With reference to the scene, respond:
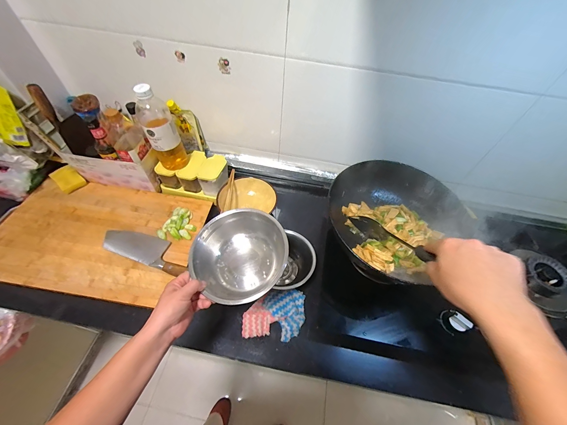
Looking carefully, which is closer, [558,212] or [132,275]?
[132,275]

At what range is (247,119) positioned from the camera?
0.89 meters

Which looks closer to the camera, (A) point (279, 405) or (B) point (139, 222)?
(B) point (139, 222)

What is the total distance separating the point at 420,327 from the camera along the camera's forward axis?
54.3 centimetres

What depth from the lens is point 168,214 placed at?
0.73 m

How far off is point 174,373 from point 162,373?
5.0 centimetres

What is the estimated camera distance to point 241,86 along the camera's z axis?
80.9 centimetres

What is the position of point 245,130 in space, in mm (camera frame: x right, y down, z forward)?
(-141, -309, 918)

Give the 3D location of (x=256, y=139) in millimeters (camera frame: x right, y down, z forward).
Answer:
(-101, -278, 925)

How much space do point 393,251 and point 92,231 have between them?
2.619 feet

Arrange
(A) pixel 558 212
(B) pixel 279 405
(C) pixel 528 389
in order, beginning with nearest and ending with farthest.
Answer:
1. (C) pixel 528 389
2. (A) pixel 558 212
3. (B) pixel 279 405

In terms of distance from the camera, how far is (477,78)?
1.989ft

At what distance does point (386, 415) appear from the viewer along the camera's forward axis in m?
1.02

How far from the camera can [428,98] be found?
659mm

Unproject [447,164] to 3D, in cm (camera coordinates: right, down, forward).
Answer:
(50.1, -14.7, 74.6)

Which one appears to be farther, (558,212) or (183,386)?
(183,386)

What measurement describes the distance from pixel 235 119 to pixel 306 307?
683 mm

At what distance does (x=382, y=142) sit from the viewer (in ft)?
2.49

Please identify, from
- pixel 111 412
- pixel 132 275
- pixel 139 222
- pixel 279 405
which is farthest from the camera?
pixel 279 405

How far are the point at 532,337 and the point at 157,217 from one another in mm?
790

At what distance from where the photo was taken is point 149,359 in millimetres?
358

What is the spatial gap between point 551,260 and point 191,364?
1364mm

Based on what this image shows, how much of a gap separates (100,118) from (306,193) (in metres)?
0.66
